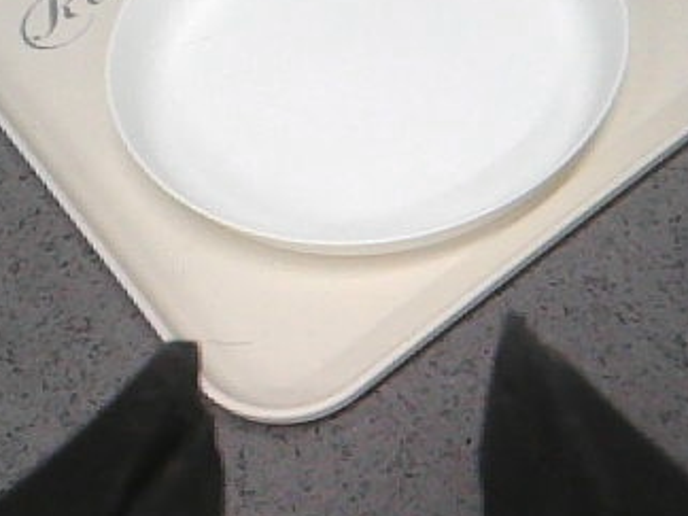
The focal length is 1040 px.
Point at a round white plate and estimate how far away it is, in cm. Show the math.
Position in the image: (366, 58)
Opposite edges: (111, 58), (625, 58)
Size in the image = 625 - 111 = 514 px
True size ≈ 17.9 cm
Distance = focal length · true size / size in the image = 1040 · 17.9 / 514 = 36.2 cm
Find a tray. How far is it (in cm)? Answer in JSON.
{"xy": [300, 330], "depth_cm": 31.7}
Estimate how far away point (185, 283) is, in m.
0.332
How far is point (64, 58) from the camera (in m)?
0.400
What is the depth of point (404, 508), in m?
0.282
